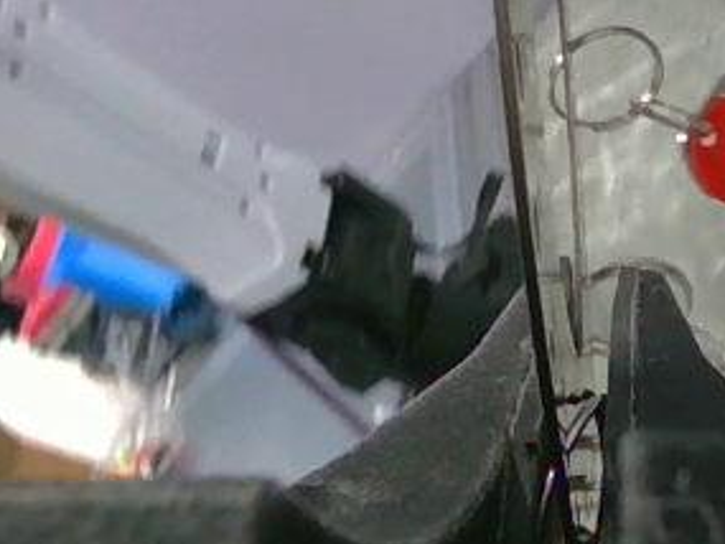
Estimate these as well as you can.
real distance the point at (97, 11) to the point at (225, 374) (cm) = 34.6
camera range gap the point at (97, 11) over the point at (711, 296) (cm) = 31.0
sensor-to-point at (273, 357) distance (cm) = 93.2
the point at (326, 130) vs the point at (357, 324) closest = point at (357, 324)
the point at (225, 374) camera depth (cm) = 102.3
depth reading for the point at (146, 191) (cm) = 51.6
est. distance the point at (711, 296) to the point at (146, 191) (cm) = 25.7
